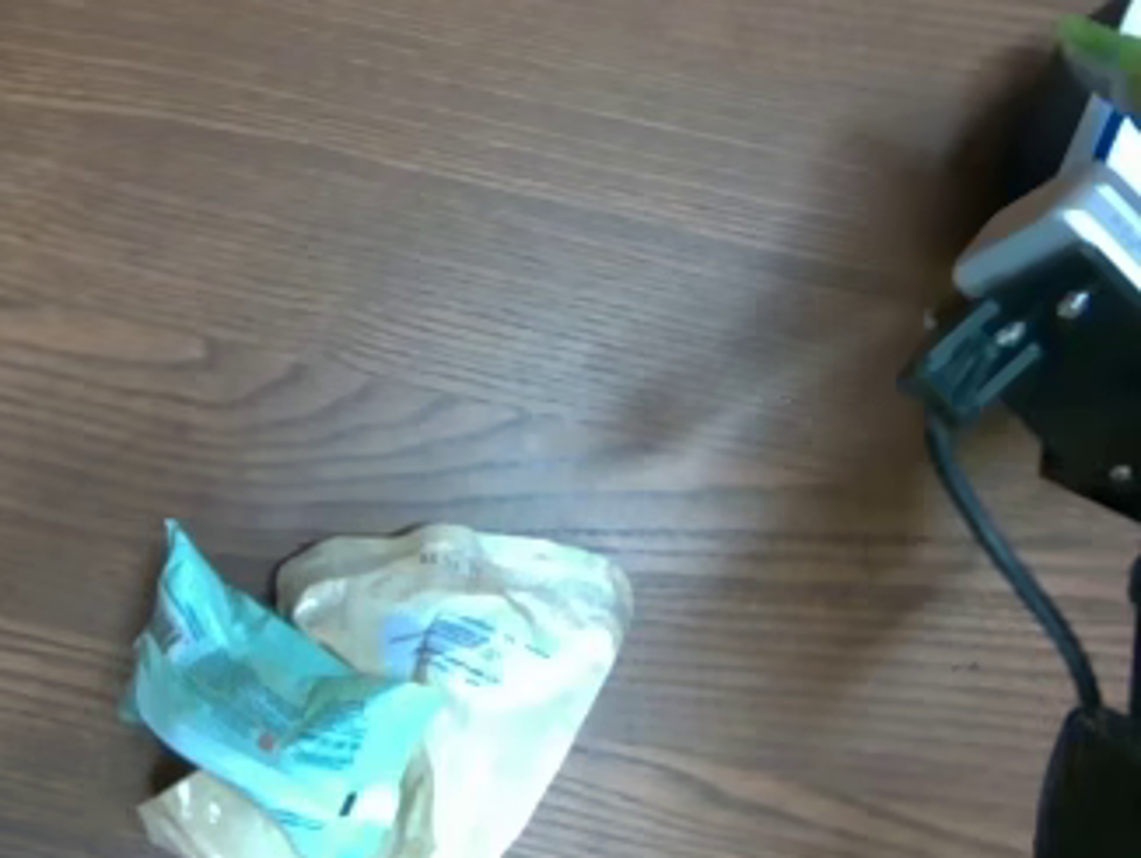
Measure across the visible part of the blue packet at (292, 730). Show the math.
Real span ~ 10.4 cm
Edges: (140, 633), (397, 798)
Span in the image = sqrt((397 - 140)**2 + (798 - 633)**2) = 305 px
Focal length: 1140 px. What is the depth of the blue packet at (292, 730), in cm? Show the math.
Distance = focal length * real span / span in the image = 1140 * 10.4 / 305 = 38.9 cm
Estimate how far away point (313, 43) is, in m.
0.483
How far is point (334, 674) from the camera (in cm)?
39.2
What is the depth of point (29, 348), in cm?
45.6
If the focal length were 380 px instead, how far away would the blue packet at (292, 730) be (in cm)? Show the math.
Distance = focal length * real span / span in the image = 380 * 10.4 / 305 = 13.0 cm
